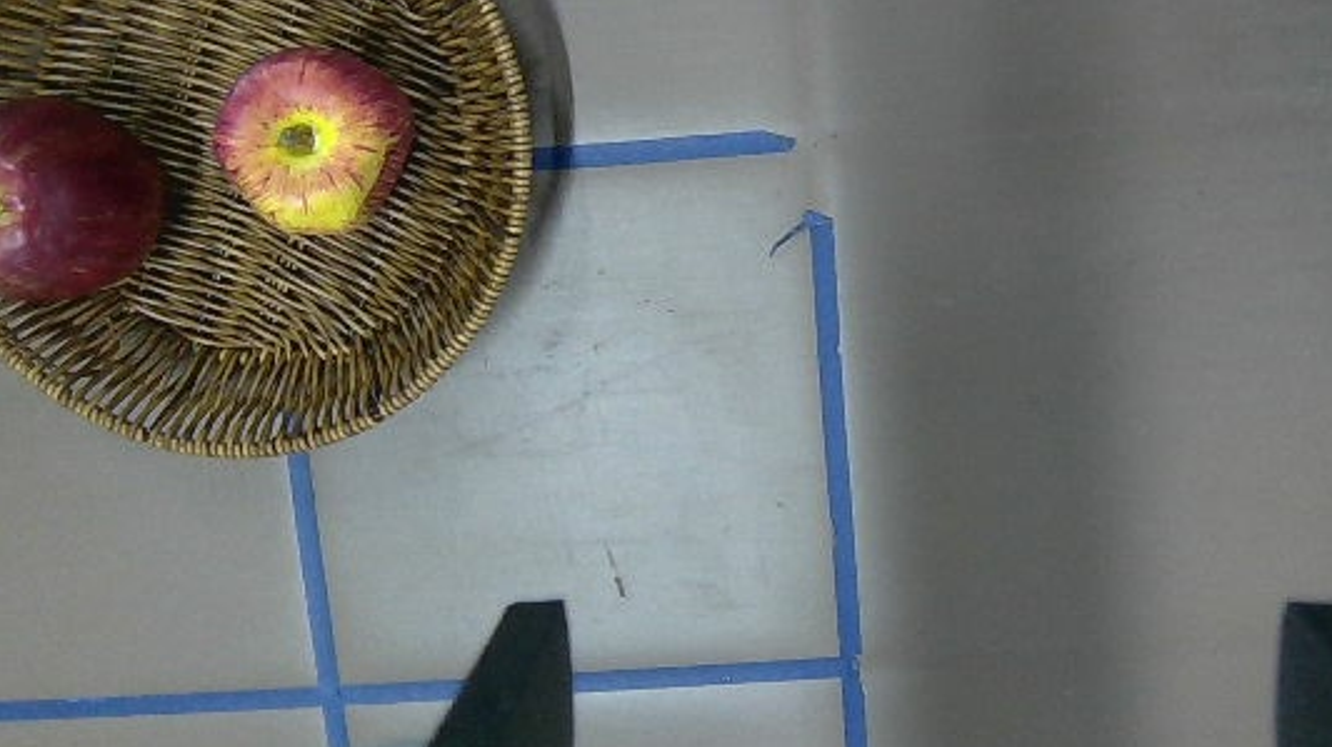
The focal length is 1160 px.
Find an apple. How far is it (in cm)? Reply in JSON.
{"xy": [316, 123], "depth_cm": 42.9}
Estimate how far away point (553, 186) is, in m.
0.496
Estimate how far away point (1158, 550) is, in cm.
51.0
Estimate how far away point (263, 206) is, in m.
0.430
